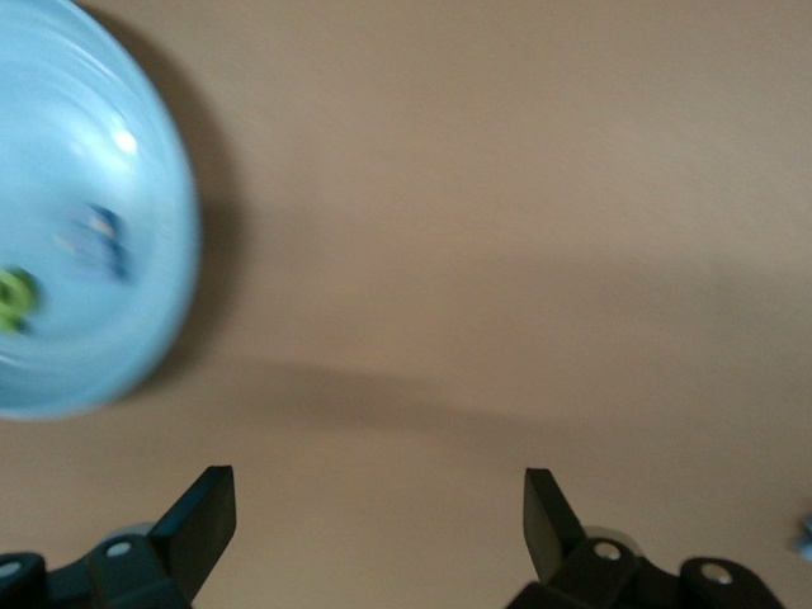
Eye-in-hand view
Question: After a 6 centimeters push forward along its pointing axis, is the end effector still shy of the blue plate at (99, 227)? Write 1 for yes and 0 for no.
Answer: 1

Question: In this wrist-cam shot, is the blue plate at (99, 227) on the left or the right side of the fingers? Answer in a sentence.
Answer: Relative to the gripper, the blue plate at (99, 227) is on the left.

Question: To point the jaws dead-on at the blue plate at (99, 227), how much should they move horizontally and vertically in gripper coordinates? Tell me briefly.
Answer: Shift 14.2 centimeters to the left and 9.6 centimeters up.

